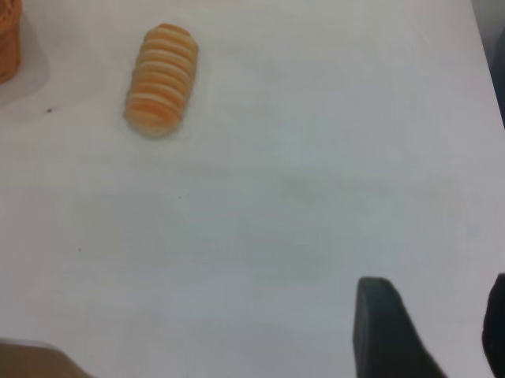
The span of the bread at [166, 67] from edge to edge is 6 cm.
